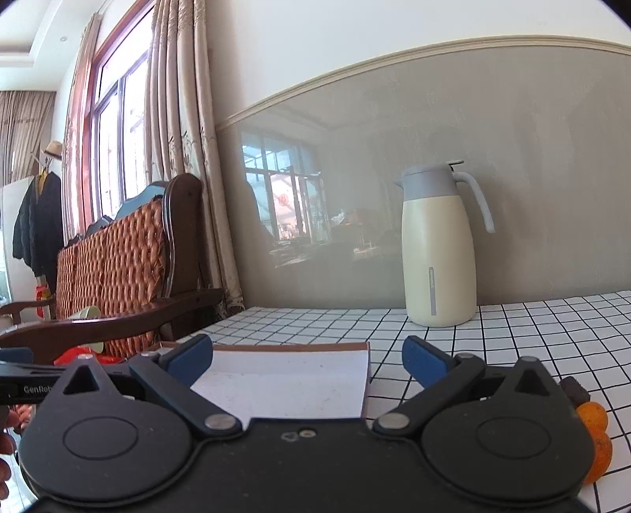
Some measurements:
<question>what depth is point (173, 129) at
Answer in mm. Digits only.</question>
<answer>792</answer>
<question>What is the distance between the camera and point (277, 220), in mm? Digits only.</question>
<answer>752</answer>
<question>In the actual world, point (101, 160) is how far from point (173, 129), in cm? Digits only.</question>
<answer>141.3</answer>
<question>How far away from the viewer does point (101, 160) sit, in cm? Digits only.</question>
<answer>164.3</answer>
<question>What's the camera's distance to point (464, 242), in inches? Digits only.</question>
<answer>17.1</answer>
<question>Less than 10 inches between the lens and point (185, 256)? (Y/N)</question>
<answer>N.</answer>
